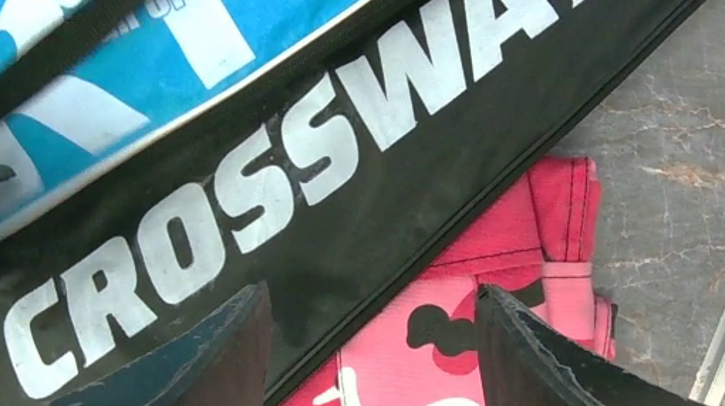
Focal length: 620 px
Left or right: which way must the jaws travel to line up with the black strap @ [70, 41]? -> Left.
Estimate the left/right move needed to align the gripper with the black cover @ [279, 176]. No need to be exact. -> 5 centimeters left.
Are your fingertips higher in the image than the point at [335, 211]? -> No.
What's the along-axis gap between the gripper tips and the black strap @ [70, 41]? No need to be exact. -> Approximately 17 centimeters.
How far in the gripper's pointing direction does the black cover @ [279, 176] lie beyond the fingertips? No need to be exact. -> Approximately 13 centimeters.
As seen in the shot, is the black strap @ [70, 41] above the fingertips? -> Yes.
